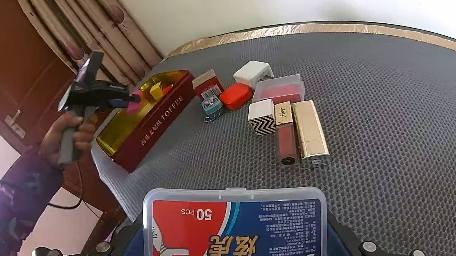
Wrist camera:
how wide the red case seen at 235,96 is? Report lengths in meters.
I'd say 0.050 m.
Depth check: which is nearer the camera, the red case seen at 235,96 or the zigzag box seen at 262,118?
The zigzag box, it seems.
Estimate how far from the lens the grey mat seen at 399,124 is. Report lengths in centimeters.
Its depth is about 17.3 cm.
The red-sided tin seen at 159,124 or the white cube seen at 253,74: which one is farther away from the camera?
Looks like the red-sided tin.
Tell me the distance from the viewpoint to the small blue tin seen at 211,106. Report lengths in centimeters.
31.9 cm, roughly.
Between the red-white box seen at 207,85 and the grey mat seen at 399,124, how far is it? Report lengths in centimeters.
I'd say 29.4 cm.
